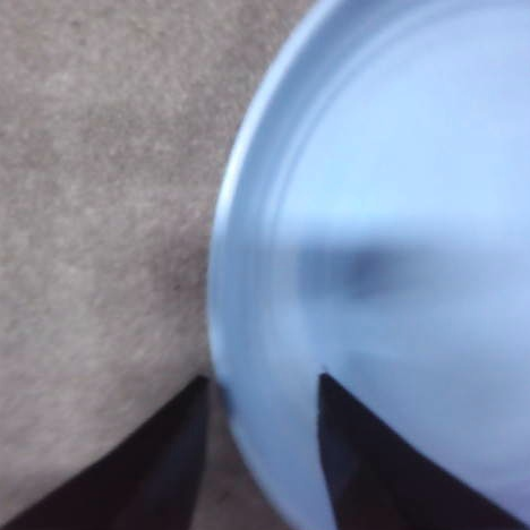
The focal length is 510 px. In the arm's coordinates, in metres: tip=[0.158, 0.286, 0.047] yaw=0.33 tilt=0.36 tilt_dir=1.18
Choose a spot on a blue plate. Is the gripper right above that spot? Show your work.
Blue plate: pixel (434, 227)
Spot straight below the gripper: (255, 380)
Offset right in the picture ≈ 0.055 m
Offset up in the picture ≈ 0.040 m
Picture right, in the arm's axes = (cos(yaw), sin(yaw)) = (cos(0.33), sin(0.33)) = (0.946, 0.324)
Picture up, in the arm's axes = (-sin(yaw), cos(yaw)) = (-0.324, 0.946)
Move = offset right × picture right + offset up × picture up = 0.055 × (0.946, 0.324) + 0.040 × (-0.324, 0.946) = (0.039, 0.056) m
Target = tip + move = (0.158, 0.286) + (0.039, 0.056) = (0.197, 0.342) m
Distance to move = √(0.039² + 0.056²) = 0.068 m
Lined up (within 0.02 m)? 0.068 ≥ 0.02, so no
